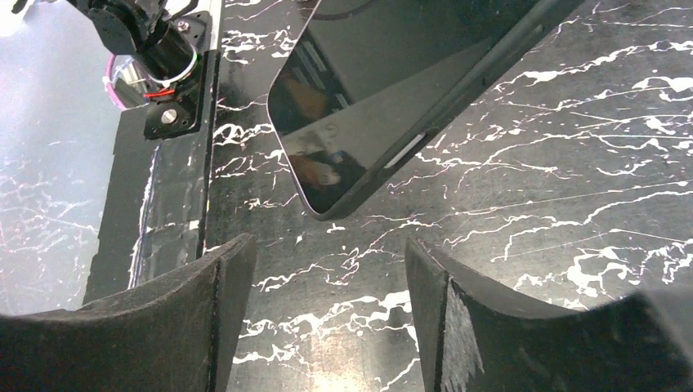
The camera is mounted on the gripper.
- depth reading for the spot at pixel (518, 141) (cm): 31
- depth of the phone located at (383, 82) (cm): 11
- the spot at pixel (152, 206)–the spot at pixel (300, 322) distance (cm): 21
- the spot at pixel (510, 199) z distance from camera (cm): 30
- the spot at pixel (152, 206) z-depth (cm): 37
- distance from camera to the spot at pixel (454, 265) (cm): 10
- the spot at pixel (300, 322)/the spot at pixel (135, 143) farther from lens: spot at pixel (135, 143)
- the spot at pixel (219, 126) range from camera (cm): 40
